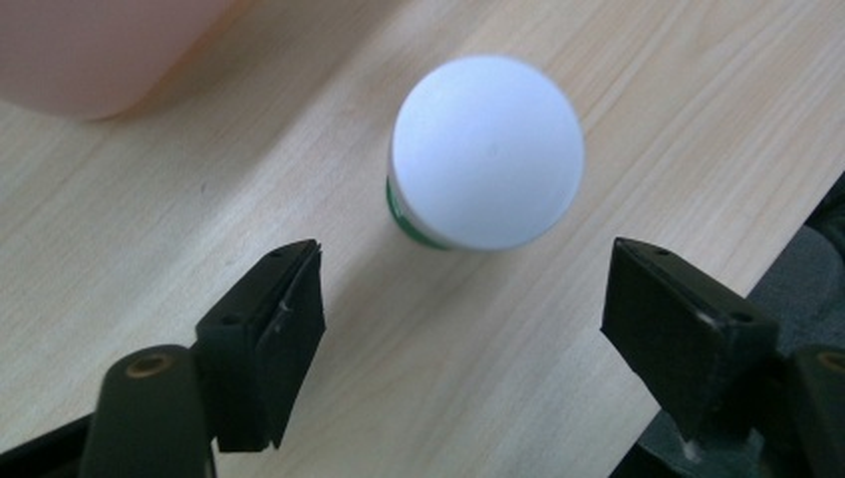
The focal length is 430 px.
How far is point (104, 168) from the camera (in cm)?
12.8
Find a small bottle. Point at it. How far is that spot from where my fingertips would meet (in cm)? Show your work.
Where the fingertips would meet: pixel (459, 267), depth ≈ 11.4 cm
Small bottle: pixel (485, 152), depth ≈ 8.6 cm
Forward = object depth - fingertip depth = 8.6 - 11.4 = -2.8 cm
Right of the fingertips ≈ 0.3 cm
Down from the fingertips ≈ -2.5 cm
Straight-line distance = √(forward² + right² + down²) = √((-2.8)² + 0.3² + (-2.5)²) = 3.8 cm
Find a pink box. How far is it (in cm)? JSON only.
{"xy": [90, 50], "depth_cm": 9.9}
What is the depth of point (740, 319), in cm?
6.6
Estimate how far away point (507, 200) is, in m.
0.087
